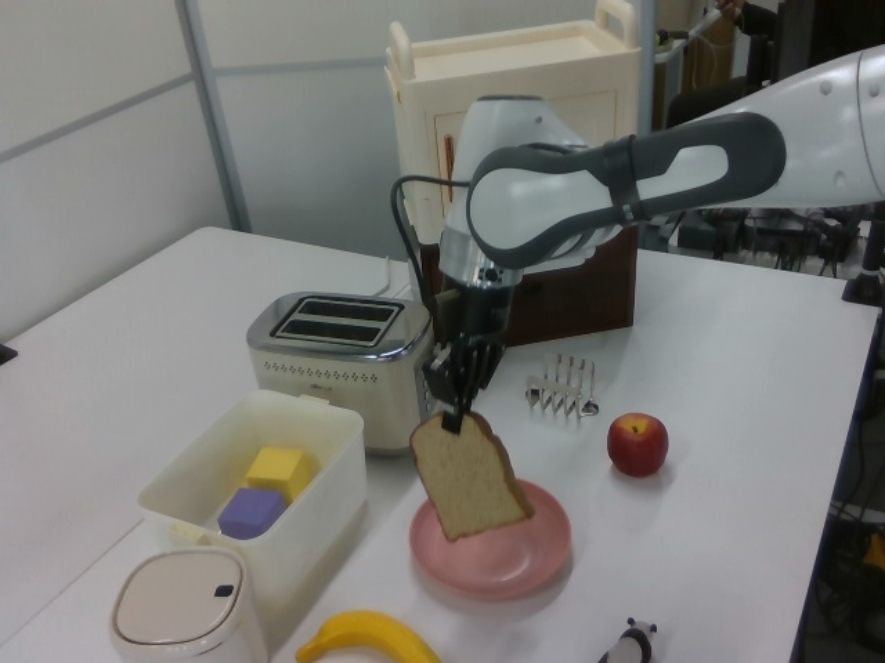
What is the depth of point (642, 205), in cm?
63.8
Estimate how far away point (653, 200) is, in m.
0.633
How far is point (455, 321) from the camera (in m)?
0.857
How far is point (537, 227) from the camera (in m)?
0.678
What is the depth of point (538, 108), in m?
0.781
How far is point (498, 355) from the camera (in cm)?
94.0
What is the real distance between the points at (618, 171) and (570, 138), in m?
0.142
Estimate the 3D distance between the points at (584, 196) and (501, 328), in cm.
24.0
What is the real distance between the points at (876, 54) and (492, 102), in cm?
32.0
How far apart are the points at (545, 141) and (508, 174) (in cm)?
11.3
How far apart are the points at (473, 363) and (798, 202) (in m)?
0.373
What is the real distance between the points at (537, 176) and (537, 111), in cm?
13.4
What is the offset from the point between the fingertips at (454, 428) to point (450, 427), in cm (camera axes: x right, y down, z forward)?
-0.5, -0.4, -2.1
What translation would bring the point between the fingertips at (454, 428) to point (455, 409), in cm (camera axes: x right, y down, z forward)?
0.1, -2.4, -2.7
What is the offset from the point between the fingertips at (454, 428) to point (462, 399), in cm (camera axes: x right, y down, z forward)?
0.8, -3.5, -3.3
